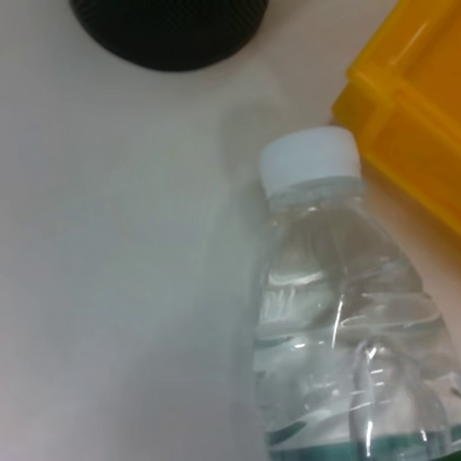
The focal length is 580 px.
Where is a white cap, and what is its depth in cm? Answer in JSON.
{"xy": [312, 154], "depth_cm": 17.4}
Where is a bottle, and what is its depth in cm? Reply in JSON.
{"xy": [156, 34], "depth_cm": 19.7}
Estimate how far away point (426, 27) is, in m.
0.15
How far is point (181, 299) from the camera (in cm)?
20.2
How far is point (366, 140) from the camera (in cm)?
18.2
